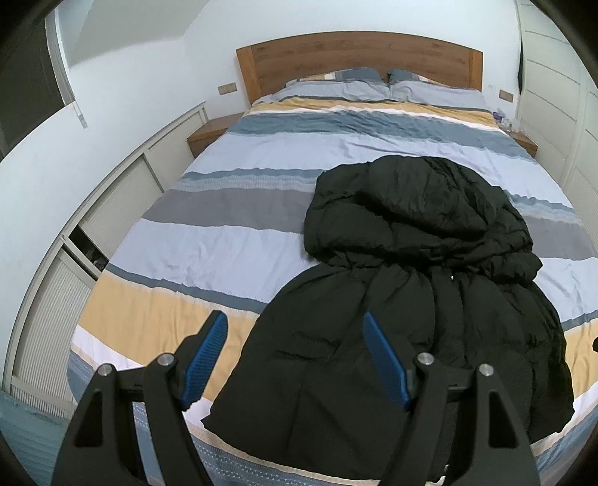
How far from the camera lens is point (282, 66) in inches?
50.37

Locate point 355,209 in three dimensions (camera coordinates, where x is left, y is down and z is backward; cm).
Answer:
(-11.0, -7.9, -41.5)

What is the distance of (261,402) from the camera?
0.25 metres

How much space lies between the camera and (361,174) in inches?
19.45

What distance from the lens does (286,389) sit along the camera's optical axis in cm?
26.4

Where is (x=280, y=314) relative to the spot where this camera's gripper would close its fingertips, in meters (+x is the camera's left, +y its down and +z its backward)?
(0.025, 0.065, -0.228)

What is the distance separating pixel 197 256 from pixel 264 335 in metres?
0.28

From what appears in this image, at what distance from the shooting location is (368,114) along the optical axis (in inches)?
37.08

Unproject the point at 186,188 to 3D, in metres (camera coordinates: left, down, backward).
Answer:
(0.385, -0.222, -0.723)

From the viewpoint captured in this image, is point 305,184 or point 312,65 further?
point 312,65

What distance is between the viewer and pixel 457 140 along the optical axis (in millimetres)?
716

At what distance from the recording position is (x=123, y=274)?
49.6 cm

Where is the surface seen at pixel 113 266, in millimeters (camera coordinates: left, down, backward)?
(535, 43, -515)

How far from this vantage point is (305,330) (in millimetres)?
327

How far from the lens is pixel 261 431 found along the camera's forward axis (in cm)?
22.4

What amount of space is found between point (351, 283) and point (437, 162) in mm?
334

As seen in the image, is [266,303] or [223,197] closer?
[266,303]

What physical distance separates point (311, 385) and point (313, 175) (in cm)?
55.2

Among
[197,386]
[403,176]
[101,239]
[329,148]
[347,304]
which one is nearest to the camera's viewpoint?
[197,386]

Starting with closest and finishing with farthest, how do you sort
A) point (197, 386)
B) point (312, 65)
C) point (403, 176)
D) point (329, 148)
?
point (197, 386), point (403, 176), point (329, 148), point (312, 65)

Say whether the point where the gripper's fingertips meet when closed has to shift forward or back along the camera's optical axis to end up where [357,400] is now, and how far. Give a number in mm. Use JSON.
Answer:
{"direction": "forward", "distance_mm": 102}

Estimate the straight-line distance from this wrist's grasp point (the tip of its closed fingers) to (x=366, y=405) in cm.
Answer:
19.8

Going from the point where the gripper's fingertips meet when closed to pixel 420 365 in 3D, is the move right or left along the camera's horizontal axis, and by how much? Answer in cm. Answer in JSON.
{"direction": "right", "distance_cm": 4.3}

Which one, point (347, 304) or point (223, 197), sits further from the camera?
point (223, 197)

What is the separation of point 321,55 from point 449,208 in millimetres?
1574

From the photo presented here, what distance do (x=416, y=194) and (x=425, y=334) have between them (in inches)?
9.20

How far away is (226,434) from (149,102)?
1780 millimetres
